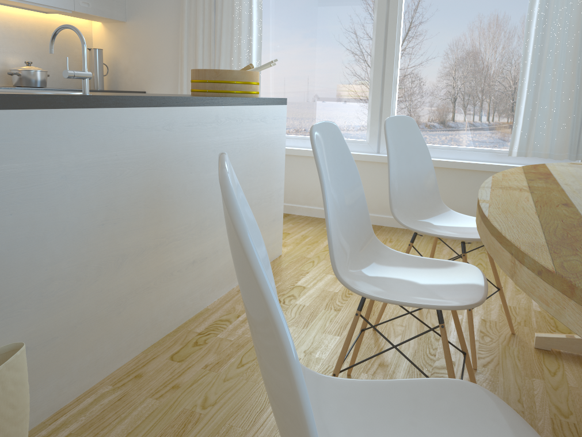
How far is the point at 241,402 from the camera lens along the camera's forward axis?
1.67 meters

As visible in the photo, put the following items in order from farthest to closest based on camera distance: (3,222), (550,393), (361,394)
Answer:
(550,393)
(3,222)
(361,394)

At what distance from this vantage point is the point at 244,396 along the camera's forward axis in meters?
1.70

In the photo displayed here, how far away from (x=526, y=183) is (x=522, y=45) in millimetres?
2261

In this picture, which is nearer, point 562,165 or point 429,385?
point 429,385

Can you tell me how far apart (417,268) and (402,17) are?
2.65 metres

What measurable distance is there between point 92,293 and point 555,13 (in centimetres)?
313

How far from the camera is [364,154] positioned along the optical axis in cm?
384

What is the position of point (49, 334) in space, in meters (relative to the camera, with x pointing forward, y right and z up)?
(1.52, -0.71, -0.34)

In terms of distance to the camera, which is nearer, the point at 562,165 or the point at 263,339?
the point at 263,339

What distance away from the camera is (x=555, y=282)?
769 mm

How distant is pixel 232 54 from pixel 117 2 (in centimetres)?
121

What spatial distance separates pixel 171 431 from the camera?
1522mm

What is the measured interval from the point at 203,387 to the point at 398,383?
980 mm

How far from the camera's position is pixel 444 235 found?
6.29 ft

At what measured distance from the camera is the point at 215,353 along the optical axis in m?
1.96

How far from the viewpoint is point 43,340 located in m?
1.50

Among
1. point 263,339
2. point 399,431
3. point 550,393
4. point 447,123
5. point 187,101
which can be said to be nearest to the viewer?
point 263,339

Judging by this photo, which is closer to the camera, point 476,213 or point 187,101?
point 476,213

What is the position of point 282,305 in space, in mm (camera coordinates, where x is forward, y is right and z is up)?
(2413, -38, -406)

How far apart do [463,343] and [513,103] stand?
2.45m

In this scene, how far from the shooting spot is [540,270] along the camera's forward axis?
0.81 metres

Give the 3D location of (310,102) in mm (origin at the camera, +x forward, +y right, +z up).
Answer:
(4052, 158, 929)
